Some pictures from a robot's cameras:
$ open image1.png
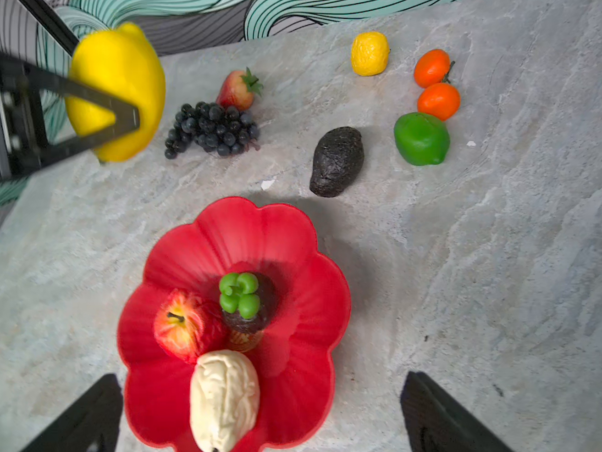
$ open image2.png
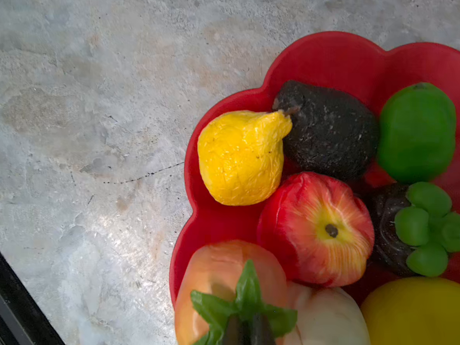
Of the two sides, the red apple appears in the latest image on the right.
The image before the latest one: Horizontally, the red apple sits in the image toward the left.
